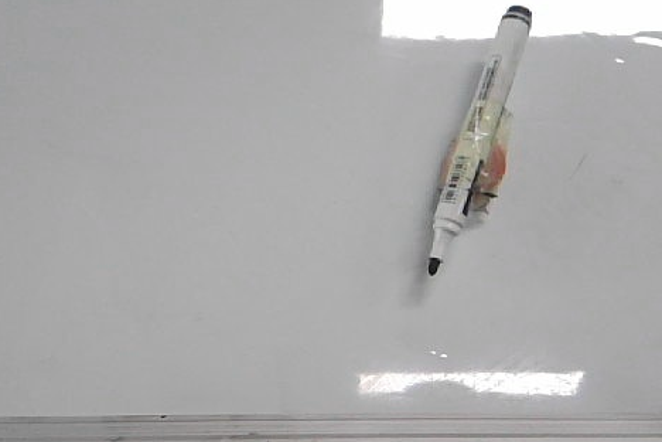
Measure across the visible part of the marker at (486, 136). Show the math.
True span ≈ 12.9 cm
Edge pixels: (433, 273), (529, 28)
Span in pixels = sqrt((529 - 433)^2 + (273 - 28)^2) = 263 px
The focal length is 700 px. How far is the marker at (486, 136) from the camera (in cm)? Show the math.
Depth = focal length * true span / span in pixels = 700 * 12.9 / 263 = 34.3 cm
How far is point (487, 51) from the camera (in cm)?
35.9
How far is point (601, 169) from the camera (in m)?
0.353
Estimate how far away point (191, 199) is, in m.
0.336
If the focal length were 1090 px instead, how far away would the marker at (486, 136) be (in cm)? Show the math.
Depth = focal length * true span / span in pixels = 1090 * 12.9 / 263 = 53.5 cm
